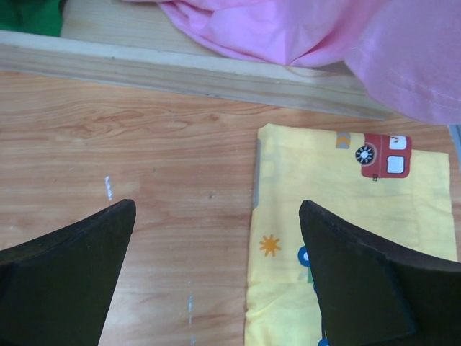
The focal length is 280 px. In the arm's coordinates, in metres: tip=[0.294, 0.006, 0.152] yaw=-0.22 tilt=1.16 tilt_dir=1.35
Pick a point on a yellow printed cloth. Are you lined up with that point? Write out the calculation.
Yellow printed cloth: pixel (319, 166)
Spot straight below the gripper: (222, 230)
Offset right in the picture: about 0.097 m
Offset up in the picture: about 0.062 m
Picture right, in the arm's axes = (cos(yaw), sin(yaw)) = (cos(-0.22), sin(-0.22)) = (0.976, -0.218)
Picture up, in the arm's axes = (-sin(yaw), cos(yaw)) = (0.218, 0.976)
Move = offset right * picture right + offset up * picture up = 0.097 * (0.976, -0.218) + 0.062 * (0.218, 0.976) = (0.108, 0.039) m
Target = tip + move = (0.294, 0.006) + (0.108, 0.039) = (0.402, 0.045) m
Length of the move = sqrt(0.108^2 + 0.039^2) = 0.115 m
Lined up (within 0.02 m)? 0.115 >= 0.02, so no
